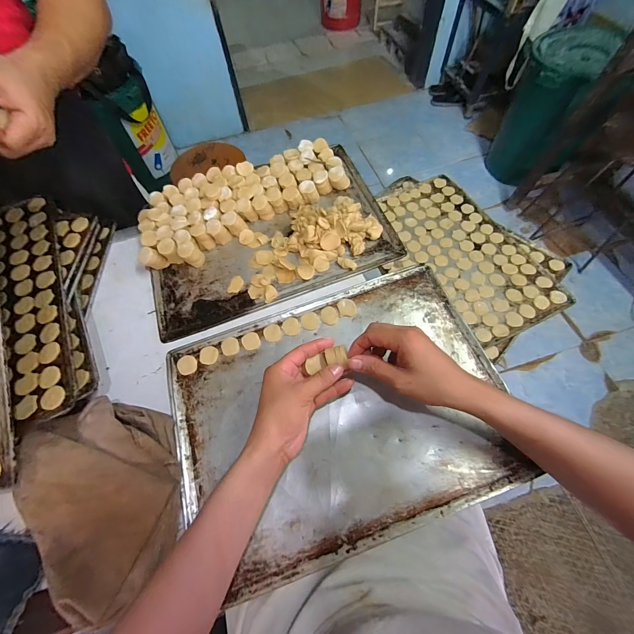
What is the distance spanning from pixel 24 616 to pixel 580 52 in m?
2.251

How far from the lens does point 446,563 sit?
0.426 m

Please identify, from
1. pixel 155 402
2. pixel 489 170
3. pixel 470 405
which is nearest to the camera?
pixel 470 405

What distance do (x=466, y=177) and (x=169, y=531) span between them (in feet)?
6.801

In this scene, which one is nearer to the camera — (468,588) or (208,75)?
(468,588)

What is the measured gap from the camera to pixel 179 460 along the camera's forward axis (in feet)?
1.282

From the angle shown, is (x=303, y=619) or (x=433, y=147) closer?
(x=303, y=619)

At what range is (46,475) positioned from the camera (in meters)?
0.378

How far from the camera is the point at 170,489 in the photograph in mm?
370

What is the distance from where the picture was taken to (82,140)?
57.9 centimetres

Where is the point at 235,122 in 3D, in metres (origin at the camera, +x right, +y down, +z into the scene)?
(-0.547, -1.299, 1.923)

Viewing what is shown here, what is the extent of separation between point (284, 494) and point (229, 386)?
0.168m

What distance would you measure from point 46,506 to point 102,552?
10.2 cm

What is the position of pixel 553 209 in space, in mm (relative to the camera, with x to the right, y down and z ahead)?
(1262, -576, 1532)

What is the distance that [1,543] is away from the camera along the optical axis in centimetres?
37.0

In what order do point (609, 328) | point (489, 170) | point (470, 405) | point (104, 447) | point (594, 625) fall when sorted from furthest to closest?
point (489, 170), point (609, 328), point (594, 625), point (104, 447), point (470, 405)

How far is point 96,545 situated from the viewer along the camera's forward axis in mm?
347

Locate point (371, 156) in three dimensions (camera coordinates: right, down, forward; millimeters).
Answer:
(346, -1022, 1833)

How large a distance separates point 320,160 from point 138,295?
0.442 m

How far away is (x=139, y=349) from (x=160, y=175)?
1604 millimetres

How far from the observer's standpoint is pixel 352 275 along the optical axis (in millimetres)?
510

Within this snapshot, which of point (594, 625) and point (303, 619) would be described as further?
point (594, 625)

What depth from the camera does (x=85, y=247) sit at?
513 mm
